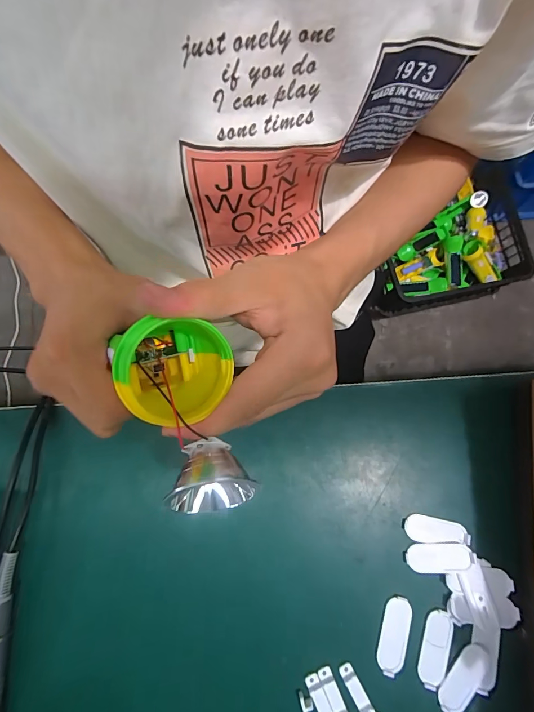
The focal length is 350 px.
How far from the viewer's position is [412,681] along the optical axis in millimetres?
253

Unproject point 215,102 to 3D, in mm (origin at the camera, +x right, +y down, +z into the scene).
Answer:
(-24, -120, 164)

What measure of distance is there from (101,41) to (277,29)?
74 millimetres

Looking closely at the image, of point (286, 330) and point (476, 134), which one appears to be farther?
point (476, 134)

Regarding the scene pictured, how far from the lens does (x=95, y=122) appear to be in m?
0.174

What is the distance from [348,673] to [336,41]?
378 millimetres

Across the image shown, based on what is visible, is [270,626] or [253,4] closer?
[253,4]

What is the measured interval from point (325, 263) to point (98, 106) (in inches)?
5.56

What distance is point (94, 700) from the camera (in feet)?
0.841

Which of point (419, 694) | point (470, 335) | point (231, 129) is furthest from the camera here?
point (470, 335)

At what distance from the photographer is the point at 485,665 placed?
254 mm

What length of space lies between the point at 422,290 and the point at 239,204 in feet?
2.904

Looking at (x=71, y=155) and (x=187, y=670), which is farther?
(x=187, y=670)

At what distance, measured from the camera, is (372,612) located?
263 millimetres

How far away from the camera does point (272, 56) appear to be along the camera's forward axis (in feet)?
0.490

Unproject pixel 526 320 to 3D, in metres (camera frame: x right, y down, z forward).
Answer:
(0.843, -0.114, 1.127)

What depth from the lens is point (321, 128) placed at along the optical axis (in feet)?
0.582

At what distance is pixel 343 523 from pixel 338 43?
297 mm

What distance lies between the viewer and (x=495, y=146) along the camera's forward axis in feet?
0.862

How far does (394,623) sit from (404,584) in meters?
0.027

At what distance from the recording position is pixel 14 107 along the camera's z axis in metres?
0.183

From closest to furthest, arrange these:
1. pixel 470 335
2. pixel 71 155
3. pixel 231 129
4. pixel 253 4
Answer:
pixel 253 4 → pixel 231 129 → pixel 71 155 → pixel 470 335

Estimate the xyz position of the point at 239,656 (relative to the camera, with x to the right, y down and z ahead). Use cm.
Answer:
(-2.1, 23.1, 26.6)
